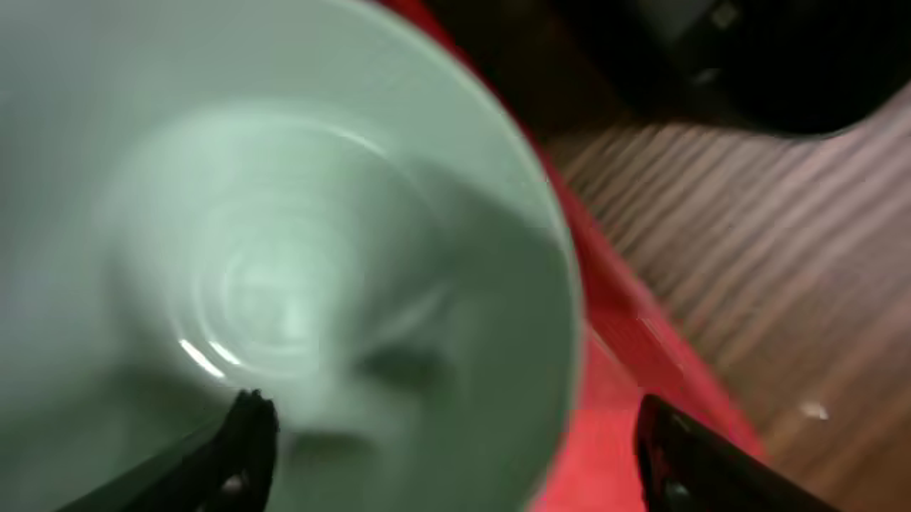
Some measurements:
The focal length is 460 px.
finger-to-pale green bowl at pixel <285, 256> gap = 6.0 cm.
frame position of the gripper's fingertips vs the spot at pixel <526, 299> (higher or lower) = Lower.
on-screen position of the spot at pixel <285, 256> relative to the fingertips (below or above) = Above.
